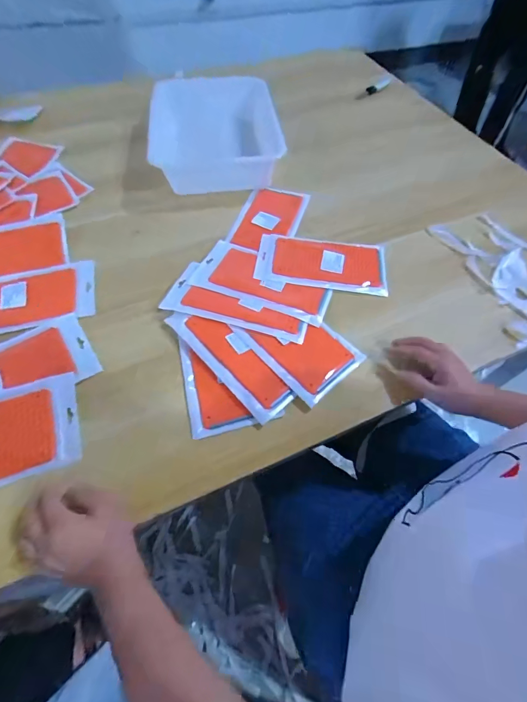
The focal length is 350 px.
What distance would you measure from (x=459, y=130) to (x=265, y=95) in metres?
0.511

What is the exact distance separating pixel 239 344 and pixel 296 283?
0.509ft

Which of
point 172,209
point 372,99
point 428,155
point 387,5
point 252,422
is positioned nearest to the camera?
point 252,422

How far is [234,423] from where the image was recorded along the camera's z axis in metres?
0.487

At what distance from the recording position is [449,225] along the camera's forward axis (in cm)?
65.7

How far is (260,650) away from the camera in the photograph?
0.892m

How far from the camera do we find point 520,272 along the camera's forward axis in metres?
0.583

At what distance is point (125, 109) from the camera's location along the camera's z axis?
0.911m

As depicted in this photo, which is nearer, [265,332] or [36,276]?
[265,332]

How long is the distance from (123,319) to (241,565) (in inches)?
30.78

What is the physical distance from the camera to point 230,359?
1.709ft

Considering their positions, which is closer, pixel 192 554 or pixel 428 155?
pixel 428 155

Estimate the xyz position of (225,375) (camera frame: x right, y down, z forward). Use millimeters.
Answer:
(-54, 34, 511)

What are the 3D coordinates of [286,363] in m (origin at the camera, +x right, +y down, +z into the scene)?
(0.036, 0.017, 0.519)

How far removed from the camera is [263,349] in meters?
0.532

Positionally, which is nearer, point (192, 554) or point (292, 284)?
point (292, 284)

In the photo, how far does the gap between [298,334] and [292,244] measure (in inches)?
8.01

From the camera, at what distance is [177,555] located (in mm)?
1011

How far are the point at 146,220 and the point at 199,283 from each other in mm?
234

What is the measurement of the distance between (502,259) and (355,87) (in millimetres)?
756

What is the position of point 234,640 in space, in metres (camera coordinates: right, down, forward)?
(-0.065, 0.692, 0.898)

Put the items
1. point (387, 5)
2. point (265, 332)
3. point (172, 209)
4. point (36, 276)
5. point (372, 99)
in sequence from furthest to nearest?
point (387, 5), point (372, 99), point (172, 209), point (36, 276), point (265, 332)

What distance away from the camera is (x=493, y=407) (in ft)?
1.467
